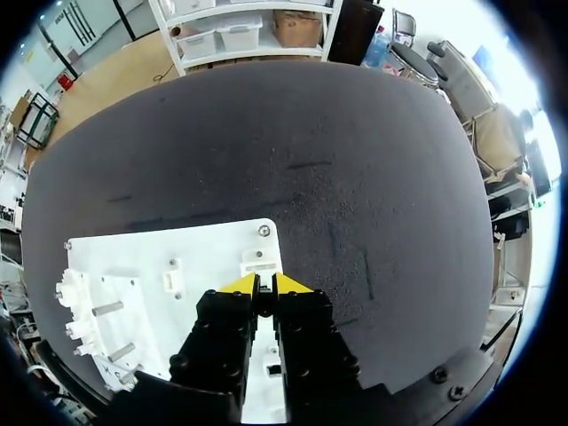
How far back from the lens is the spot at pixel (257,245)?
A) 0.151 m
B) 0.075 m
A
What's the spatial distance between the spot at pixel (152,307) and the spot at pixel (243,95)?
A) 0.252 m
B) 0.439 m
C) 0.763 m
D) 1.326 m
A
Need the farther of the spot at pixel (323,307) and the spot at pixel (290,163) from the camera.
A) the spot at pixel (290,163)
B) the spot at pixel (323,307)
A
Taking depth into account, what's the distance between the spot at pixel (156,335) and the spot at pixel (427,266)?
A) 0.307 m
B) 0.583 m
A
